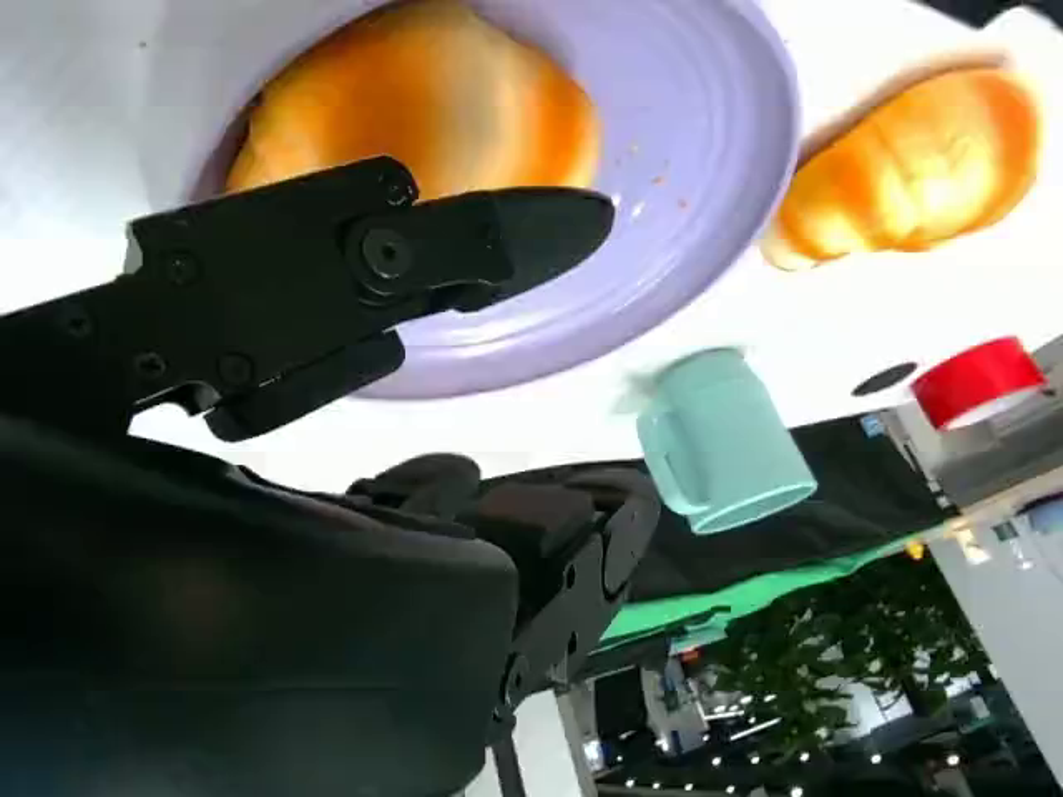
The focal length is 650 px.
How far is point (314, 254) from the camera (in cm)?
7.8
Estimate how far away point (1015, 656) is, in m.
2.05
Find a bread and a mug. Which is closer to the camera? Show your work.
Bread: pixel (422, 83), depth ≈ 13.5 cm
Mug: pixel (724, 464), depth ≈ 36.0 cm
Compare the depths: 13.5 < 36.0
Closer: bread
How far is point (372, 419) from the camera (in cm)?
35.3
